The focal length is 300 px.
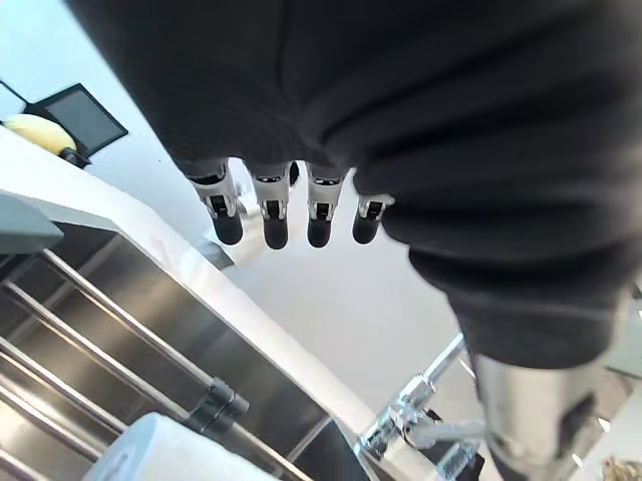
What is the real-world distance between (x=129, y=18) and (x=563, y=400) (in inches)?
5.94

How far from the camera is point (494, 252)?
0.06 metres

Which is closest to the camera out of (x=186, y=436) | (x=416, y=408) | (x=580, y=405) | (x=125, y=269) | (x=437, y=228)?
(x=437, y=228)

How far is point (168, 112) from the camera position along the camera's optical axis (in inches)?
2.87

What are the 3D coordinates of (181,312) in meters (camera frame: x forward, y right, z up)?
(0.352, -0.174, -0.072)

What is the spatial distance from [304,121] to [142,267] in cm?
33.9

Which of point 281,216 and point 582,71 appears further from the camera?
point 281,216

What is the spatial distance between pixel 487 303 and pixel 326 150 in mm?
53

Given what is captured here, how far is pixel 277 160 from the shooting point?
0.09 metres

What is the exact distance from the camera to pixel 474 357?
9.8 cm

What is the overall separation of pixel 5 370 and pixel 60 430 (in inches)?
1.91

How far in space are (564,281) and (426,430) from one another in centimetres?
40.3

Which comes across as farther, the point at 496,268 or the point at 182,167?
the point at 182,167

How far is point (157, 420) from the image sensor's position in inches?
5.32

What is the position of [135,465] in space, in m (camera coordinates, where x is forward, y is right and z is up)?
(0.116, -0.075, -0.083)

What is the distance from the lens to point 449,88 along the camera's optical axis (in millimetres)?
51

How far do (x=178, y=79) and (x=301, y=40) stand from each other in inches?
1.15

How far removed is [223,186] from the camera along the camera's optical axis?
0.436ft

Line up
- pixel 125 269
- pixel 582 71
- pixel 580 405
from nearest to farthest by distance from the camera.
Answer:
pixel 582 71 < pixel 580 405 < pixel 125 269

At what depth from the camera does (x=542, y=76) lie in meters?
0.05

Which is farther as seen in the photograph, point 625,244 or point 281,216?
point 281,216

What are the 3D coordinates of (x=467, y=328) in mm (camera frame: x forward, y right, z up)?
(86, 39, -22)

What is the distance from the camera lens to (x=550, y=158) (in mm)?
52
